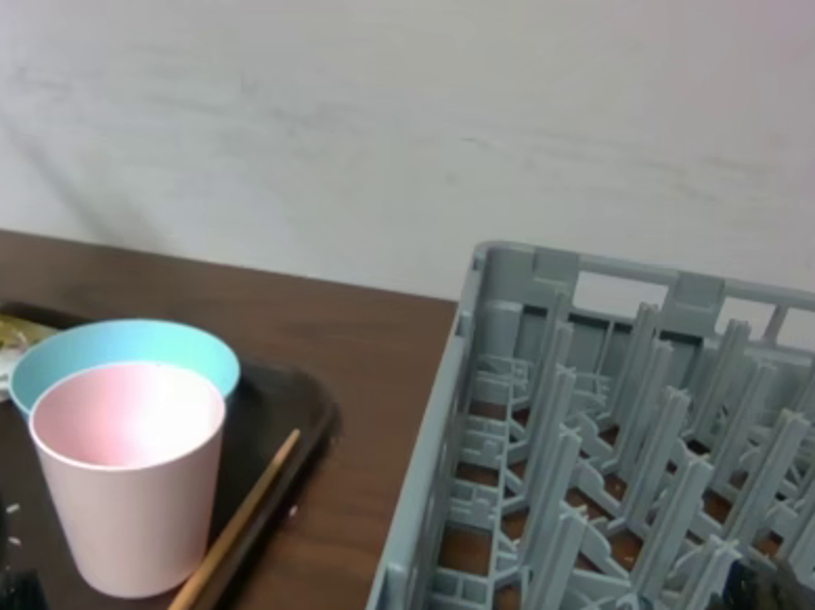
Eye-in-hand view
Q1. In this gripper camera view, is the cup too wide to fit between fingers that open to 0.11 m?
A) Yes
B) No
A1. B

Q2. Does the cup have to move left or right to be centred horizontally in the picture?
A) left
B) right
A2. B

